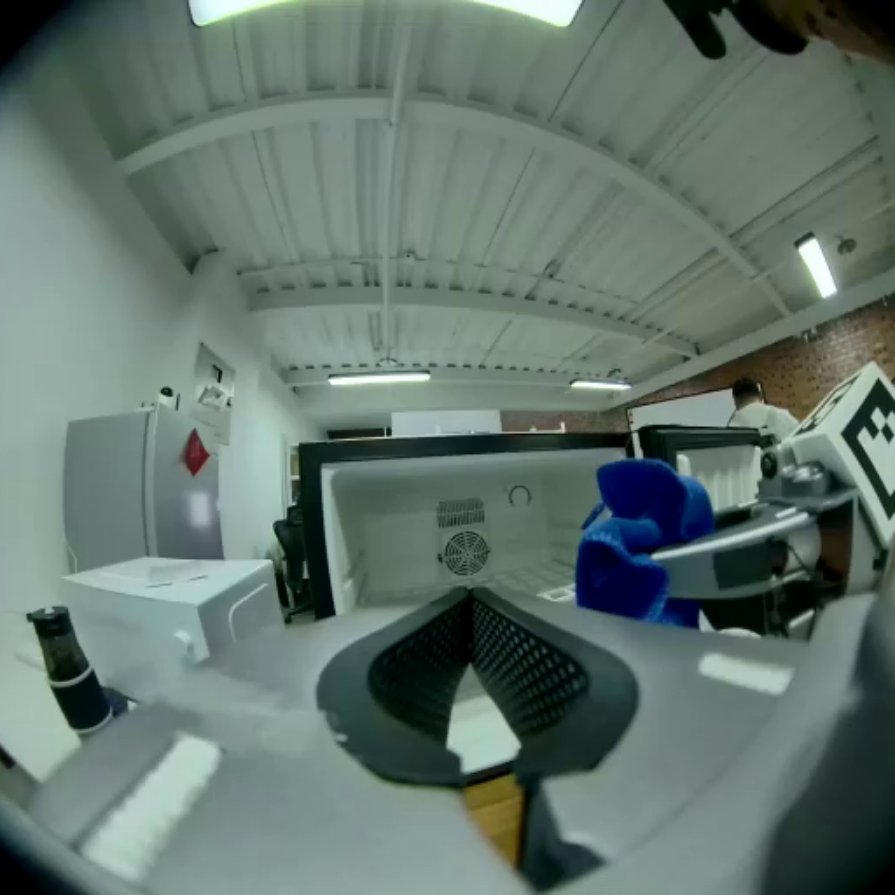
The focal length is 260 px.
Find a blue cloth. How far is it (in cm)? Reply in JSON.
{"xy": [659, 507], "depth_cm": 11.7}
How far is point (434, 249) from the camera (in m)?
1.698
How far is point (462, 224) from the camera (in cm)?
148.3
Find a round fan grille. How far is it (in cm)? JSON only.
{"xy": [465, 551], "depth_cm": 45.5}
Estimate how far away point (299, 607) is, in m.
2.237
